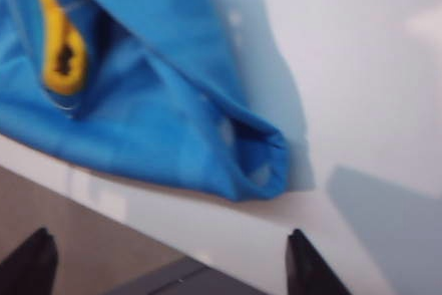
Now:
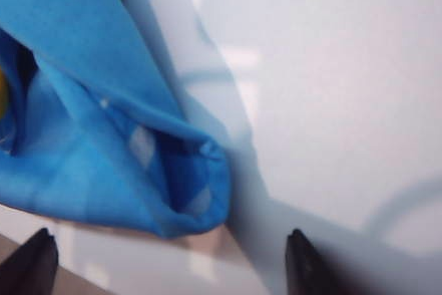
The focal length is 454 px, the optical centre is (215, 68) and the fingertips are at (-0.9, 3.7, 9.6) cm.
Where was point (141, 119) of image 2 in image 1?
[230, 112]
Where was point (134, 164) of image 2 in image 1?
[224, 147]
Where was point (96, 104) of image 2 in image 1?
[197, 98]
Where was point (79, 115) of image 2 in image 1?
[184, 104]
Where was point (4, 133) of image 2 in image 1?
[74, 102]
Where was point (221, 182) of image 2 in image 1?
[282, 164]
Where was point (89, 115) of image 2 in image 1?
[192, 105]
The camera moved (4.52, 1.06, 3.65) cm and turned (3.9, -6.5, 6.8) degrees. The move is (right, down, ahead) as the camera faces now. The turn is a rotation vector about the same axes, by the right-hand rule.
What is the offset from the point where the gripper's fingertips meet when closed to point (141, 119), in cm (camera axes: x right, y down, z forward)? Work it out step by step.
Same point in image 1: (230, 112)
Lens distortion: small
Without the rotation = (230, 112) rotated by (-3.9, 6.5, -6.8) degrees = (289, 139)
Shift in x = 289 - 141 = 148 px
Pixels from centre = 289 - 215 = 74 px
Depth = (focal length · move right - pixels from centre · move ahead) / shift = (454 · 4.52 - 74 · 3.65) / 148 = (2052.08 - 270.1) / 148 = 1781.98 / 148 = 12.0 cm
Right of the camera = (x - centre x) · depth / focal length = (141 - 215) · 12.0 / 454 = -2.0 cm
Down from the camera = (y - centre y) · depth / focal length = (119 - 68) · 12.0 / 454 = 1.3 cm
Offset = (right, down, depth) - fingertips = (-2.0, 1.3, 12.0) - (-0.9, 3.7, 9.6) = (-1.1, -2.4, 2.4) cm
Would closing now pinch that exact spot? no
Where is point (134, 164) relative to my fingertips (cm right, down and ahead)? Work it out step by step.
Same point in image 1: (224, 147)
Lens distortion: small
Without the rotation = (224, 147) rotated by (-3.9, 6.5, -6.8) degrees = (288, 175)
Shift in x = 288 - 134 = 154 px
Pixels from centre = 288 - 215 = 73 px
Depth = (focal length · move right - pixels from centre · move ahead) / shift = (454 · 4.52 - 73 · 3.65) / 154 = (2052.08 - 266.45) / 154 = 1785.63 / 154 = 11.6 cm
Right of the camera = (x - centre x) · depth / focal length = (134 - 215) · 11.6 / 454 = -2.1 cm
Down from the camera = (y - centre y) · depth / focal length = (164 - 68) · 11.6 / 454 = 2.5 cm
Offset = (right, down, depth) - fingertips = (-2.1, 2.5, 11.6) - (-0.9, 3.7, 9.6) = (-1.2, -1.2, 2.0) cm
Would closing now pinch that exact spot? no
